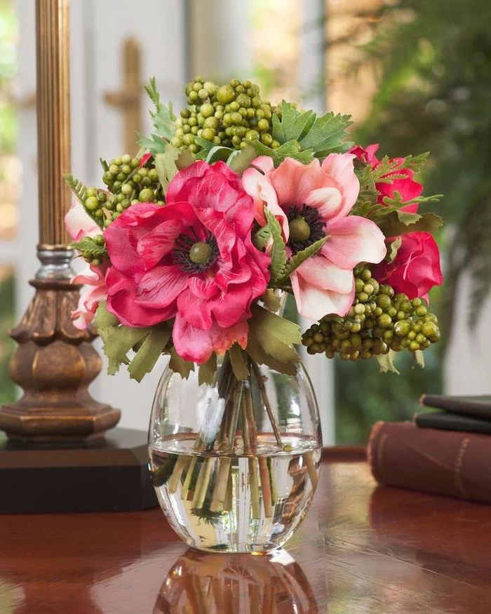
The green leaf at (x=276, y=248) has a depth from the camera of 81.8 centimetres.
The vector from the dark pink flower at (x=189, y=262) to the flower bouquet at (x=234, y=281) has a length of 3.8 centimetres.
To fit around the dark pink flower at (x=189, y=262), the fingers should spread 9.1 centimetres.
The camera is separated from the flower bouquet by 80.5 centimetres.
